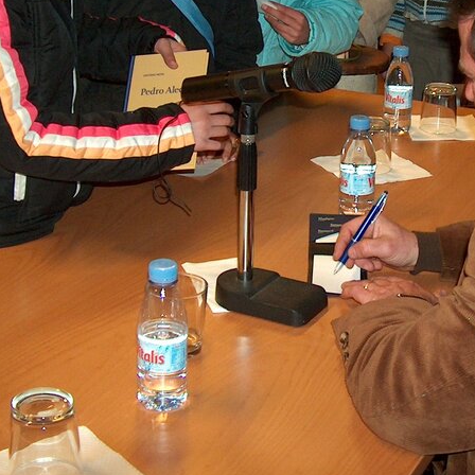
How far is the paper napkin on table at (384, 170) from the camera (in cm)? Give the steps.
Edges: (310, 161), (431, 175)
True span parallel to the image plane ≈ 29.6 cm
Apparent span = √((431 - 310)² + (175 - 161)²) = 122 px
Focal length ≈ 1020 px
Distance = focal length · true span / apparent span = 1020 · 29.6 / 122 = 247.5 cm
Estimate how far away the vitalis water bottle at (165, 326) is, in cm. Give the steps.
Edges: (162, 258), (162, 412)
True span parallel to the image plane ≈ 21.7 cm
Apparent span = 412 - 258 = 154 px
Distance = focal length · true span / apparent span = 1020 · 21.7 / 154 = 143.7 cm
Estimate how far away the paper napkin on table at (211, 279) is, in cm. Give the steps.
Edges: (214, 260), (214, 313)
True span parallel to the image plane ≈ 9.9 cm
Apparent span = 313 - 260 = 53 px
Distance = focal length · true span / apparent span = 1020 · 9.9 / 53 = 190.5 cm
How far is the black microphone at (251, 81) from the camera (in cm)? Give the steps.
Edges: (182, 100), (342, 67)
True span parallel to the image plane ≈ 25.1 cm
Apparent span = √((342 - 182)² + (100 - 67)²) = 163 px
Distance = focal length · true span / apparent span = 1020 · 25.1 / 163 = 157.1 cm
